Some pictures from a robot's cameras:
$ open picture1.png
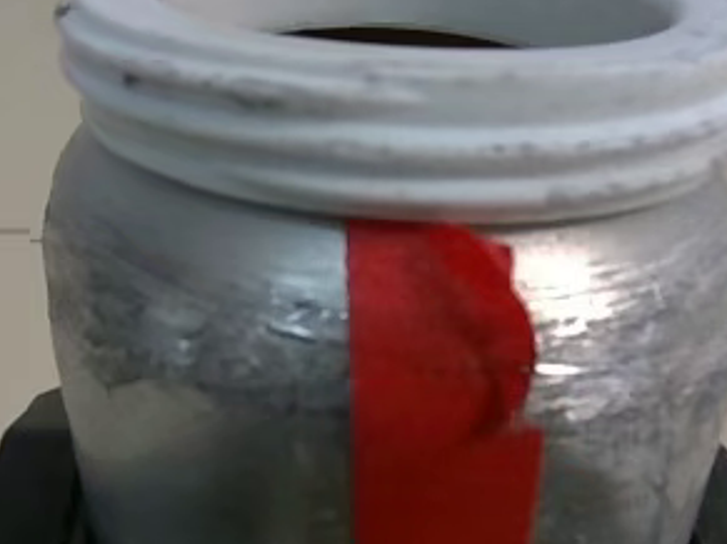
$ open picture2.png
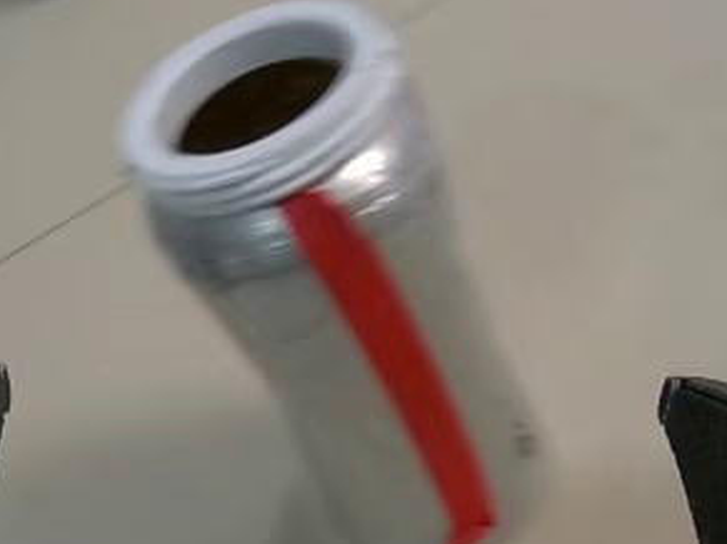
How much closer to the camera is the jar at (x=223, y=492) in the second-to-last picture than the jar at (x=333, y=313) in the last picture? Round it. 10 cm
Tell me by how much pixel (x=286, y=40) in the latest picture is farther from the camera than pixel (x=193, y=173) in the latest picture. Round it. 2 cm
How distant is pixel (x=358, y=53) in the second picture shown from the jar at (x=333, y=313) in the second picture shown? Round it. 4 cm
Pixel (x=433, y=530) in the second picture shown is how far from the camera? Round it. 19 cm
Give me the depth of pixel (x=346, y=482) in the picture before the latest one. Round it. 5 cm
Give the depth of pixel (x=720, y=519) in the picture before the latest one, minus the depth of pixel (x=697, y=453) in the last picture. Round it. -3 cm
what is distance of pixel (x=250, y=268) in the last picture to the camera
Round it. 15 cm
